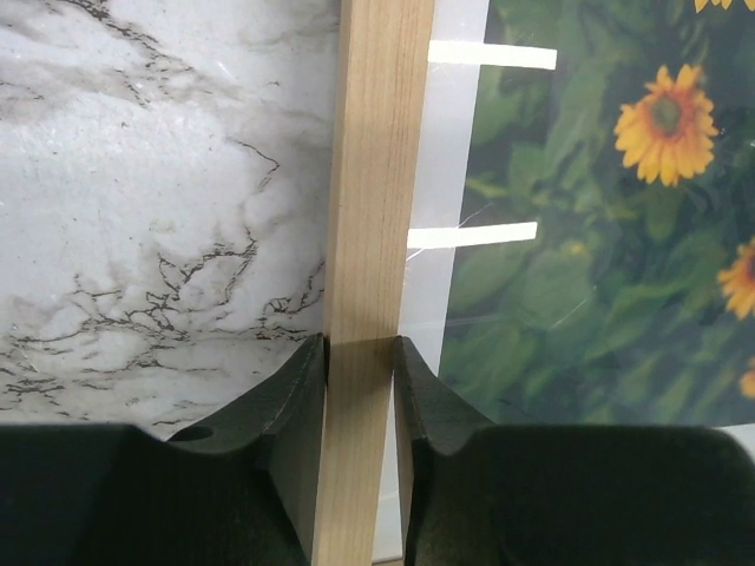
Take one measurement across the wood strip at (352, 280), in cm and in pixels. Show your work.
True span ≈ 2.3 cm
Edge pixels: (326, 279), (401, 284)
Apparent span = √((401 − 326)² + (284 − 279)²) = 75 px
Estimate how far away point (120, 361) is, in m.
0.15
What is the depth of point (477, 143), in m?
0.15
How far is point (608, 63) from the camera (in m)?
0.16
